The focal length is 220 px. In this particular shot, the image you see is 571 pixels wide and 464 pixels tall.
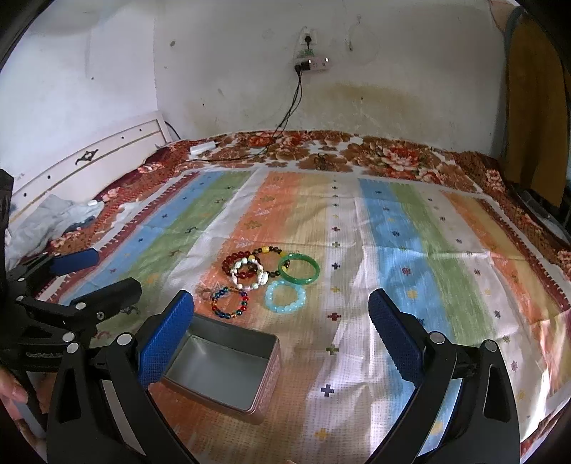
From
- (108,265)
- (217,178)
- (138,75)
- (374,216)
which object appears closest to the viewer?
(108,265)

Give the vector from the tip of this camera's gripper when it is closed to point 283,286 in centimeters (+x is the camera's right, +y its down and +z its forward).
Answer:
(-0.3, 5.0, 23.1)

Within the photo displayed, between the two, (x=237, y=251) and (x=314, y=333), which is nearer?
(x=314, y=333)

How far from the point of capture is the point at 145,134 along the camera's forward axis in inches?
39.87

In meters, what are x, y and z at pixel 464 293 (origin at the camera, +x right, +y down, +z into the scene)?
(0.338, 0.112, 0.298)

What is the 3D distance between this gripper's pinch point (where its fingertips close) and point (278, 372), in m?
0.159

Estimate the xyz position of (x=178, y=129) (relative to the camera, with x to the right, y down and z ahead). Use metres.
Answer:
(-0.679, -0.670, 1.176)

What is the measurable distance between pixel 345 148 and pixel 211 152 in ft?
2.164

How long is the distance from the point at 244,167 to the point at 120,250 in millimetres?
568

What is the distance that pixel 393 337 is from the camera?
82mm

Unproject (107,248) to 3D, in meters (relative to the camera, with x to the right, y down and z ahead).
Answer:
(-0.470, 0.038, 0.441)

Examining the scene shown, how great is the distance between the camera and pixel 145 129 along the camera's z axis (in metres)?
1.006

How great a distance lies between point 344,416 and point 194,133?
1437 millimetres

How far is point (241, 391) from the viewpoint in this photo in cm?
21.1

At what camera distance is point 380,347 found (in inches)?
9.84

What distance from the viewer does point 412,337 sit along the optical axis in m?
0.069

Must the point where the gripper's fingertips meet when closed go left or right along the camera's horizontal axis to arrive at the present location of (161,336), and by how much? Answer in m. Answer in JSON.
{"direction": "left", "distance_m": 0.052}

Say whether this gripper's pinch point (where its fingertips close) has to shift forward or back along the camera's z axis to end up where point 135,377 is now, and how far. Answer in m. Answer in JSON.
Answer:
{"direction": "back", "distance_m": 0.083}

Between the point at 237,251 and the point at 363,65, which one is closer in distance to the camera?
the point at 237,251

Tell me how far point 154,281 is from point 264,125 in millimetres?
992

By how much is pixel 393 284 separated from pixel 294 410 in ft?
0.872

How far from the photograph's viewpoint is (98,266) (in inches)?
15.01

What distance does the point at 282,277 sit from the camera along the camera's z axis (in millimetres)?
373

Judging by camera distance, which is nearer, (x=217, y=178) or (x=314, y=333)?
(x=314, y=333)

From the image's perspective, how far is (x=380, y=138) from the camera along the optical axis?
3.096 ft

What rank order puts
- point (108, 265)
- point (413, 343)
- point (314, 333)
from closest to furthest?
point (413, 343)
point (314, 333)
point (108, 265)

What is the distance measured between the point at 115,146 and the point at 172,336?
122.2 centimetres
